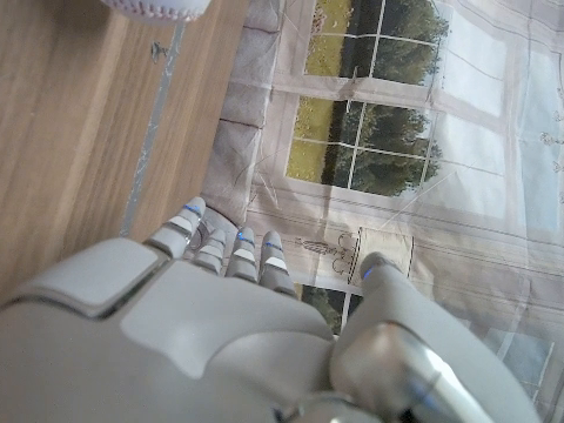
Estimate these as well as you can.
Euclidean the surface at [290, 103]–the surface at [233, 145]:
13.5 centimetres
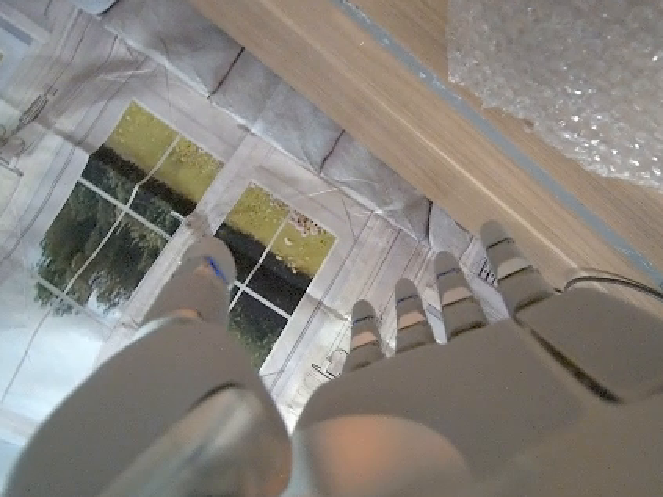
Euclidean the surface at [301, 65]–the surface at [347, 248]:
27.7 centimetres
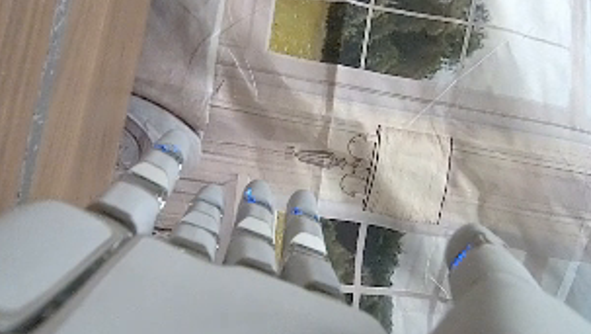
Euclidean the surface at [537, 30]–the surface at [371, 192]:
29.2 centimetres
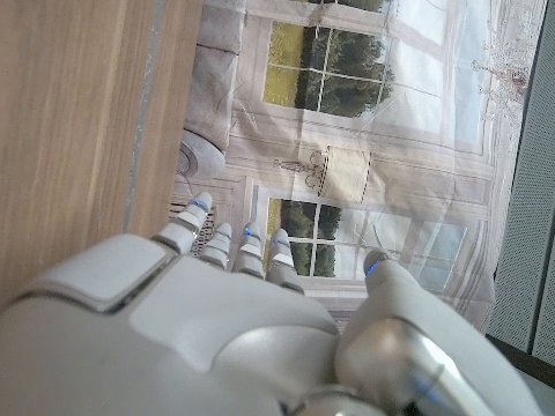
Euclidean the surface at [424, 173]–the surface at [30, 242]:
68.1 centimetres
